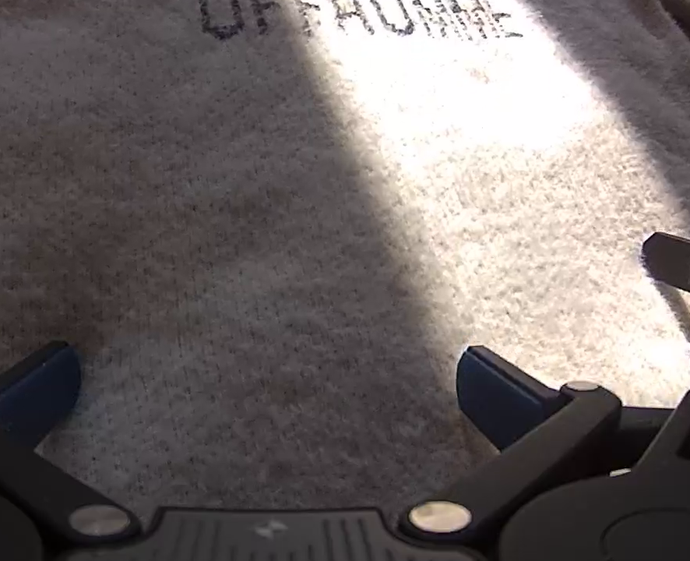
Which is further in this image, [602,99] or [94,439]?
[602,99]

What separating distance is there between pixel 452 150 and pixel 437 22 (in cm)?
7.7

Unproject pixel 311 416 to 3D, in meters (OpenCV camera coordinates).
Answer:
(-0.008, 0.035, 0.145)

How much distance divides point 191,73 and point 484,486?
0.17 meters

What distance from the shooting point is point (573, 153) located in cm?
22.2

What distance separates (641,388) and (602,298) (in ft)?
0.11

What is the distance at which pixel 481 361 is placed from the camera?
0.14 metres

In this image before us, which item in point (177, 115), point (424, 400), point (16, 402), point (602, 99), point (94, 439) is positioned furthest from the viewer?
point (602, 99)

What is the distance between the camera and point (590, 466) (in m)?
0.08

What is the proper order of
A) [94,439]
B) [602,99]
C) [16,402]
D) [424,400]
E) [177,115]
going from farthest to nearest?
[602,99], [177,115], [424,400], [94,439], [16,402]

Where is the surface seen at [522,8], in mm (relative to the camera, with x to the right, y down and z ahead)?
(94, -135, 264)

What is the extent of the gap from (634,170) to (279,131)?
6.10 inches

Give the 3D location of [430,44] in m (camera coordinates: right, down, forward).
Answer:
(0.038, -0.099, 0.231)

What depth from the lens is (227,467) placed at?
0.13 meters

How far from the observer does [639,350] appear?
0.612 ft

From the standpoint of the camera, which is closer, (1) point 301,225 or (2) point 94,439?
(2) point 94,439

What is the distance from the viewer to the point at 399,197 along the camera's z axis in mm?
186

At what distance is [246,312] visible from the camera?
6.01 inches

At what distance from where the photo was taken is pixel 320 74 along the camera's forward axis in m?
0.20

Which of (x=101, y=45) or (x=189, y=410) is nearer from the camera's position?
(x=189, y=410)

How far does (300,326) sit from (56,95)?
0.11 m

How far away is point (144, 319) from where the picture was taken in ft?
0.47
